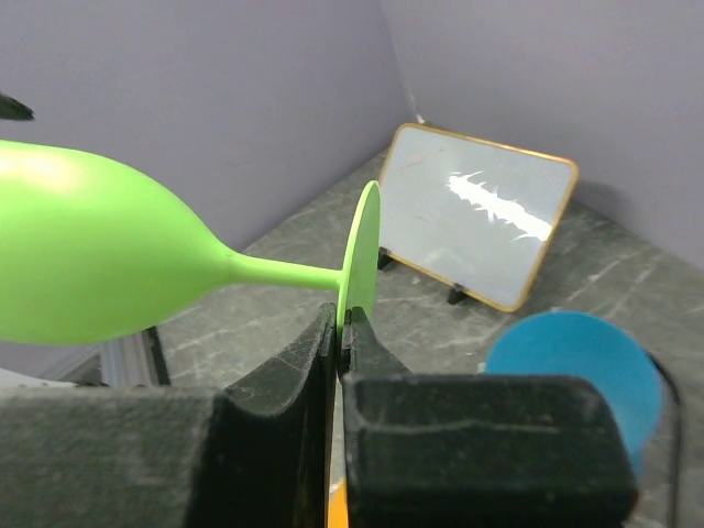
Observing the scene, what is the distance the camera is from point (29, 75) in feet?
1.94

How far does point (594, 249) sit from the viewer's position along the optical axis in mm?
611

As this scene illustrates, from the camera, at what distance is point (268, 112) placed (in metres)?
0.79

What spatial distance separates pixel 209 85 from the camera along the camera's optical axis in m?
0.71

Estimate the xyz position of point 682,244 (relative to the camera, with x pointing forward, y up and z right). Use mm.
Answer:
(541, 20, 408)

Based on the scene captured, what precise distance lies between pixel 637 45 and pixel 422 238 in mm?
349

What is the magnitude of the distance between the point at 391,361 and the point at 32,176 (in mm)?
141

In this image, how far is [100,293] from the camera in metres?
0.15

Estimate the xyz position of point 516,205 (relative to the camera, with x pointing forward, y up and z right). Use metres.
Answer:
(0.579, 0.075, 0.210)

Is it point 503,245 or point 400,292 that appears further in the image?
point 400,292

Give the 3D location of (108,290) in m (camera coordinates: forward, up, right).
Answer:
(0.147, -0.010, -0.086)

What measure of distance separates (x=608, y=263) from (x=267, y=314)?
0.54 m

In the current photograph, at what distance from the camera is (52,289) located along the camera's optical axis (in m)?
0.14

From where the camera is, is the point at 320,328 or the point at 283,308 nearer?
the point at 320,328

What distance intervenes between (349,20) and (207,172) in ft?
1.23

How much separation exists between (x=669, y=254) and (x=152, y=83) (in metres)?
0.79

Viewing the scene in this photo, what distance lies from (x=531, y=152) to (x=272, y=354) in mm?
491

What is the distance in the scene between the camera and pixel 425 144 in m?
0.68

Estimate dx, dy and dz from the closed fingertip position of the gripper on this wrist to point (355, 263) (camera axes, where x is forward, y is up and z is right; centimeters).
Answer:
(0.0, 1.6, 0.2)

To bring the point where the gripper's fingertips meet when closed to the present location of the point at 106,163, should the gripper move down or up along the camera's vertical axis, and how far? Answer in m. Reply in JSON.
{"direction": "up", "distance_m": 0.054}

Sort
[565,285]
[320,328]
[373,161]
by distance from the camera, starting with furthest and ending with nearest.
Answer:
[373,161]
[565,285]
[320,328]

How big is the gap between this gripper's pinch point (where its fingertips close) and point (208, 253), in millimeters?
58

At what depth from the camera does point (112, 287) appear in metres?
0.15

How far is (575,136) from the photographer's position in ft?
1.92

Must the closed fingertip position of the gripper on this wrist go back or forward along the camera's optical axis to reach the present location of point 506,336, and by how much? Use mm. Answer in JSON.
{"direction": "forward", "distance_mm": 77}

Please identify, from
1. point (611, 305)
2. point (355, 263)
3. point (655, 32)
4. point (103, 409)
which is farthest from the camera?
point (611, 305)

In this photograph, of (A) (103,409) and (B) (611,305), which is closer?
(A) (103,409)
